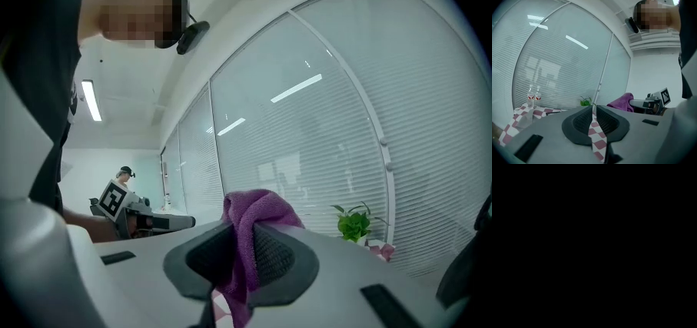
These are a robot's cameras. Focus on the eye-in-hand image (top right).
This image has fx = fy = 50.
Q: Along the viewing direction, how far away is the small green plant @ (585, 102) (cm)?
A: 62.4 centimeters
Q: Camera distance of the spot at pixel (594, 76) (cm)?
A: 76.5 centimeters
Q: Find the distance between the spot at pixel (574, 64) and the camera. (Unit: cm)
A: 59.0 centimeters
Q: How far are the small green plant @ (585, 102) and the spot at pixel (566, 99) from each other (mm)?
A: 237 millimeters
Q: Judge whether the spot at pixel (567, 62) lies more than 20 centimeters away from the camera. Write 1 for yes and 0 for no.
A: 1
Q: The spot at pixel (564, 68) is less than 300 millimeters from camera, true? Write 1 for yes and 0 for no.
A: 0
